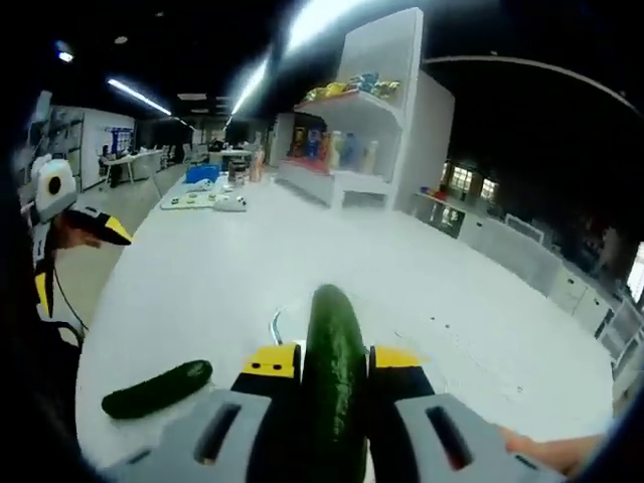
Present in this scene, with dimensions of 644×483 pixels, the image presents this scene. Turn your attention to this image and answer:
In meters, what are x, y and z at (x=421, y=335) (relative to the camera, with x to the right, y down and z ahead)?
(0.148, 0.157, 0.309)

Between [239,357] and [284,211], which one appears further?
[284,211]

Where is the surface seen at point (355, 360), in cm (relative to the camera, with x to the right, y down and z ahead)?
(1.1, 5.7, 9.0)

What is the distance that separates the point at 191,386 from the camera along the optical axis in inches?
5.65

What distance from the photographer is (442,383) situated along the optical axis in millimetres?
219

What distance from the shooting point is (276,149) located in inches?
228.48

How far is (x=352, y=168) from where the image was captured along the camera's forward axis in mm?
1171

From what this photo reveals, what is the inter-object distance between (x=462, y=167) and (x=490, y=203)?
0.810 m

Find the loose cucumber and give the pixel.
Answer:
(159,388)

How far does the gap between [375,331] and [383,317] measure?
0.135ft

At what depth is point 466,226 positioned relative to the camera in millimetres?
1978

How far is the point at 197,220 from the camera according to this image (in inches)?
22.27

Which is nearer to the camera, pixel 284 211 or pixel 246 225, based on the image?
pixel 246 225

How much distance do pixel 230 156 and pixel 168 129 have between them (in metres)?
2.487

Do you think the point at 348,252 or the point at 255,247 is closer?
the point at 255,247

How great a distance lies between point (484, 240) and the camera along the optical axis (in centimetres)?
82.3

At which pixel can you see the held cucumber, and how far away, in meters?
(335, 383), 0.076 meters

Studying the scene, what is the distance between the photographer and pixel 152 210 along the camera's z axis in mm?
568

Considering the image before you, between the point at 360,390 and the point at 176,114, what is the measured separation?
7683 mm
